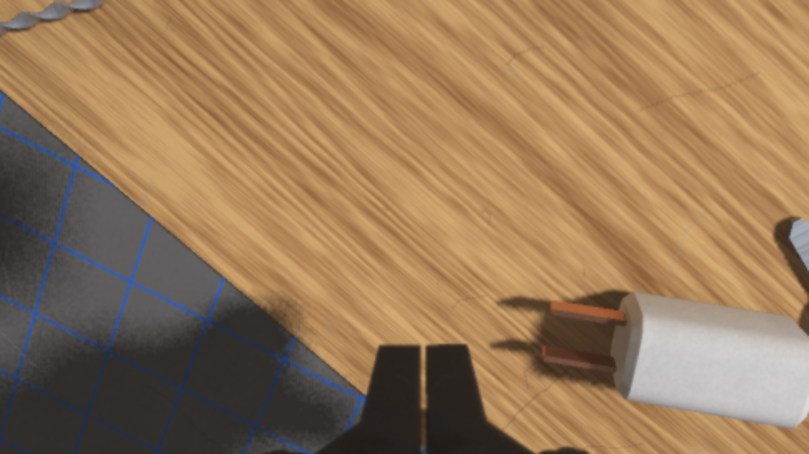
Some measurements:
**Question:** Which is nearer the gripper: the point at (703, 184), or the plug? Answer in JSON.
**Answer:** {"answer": "plug"}

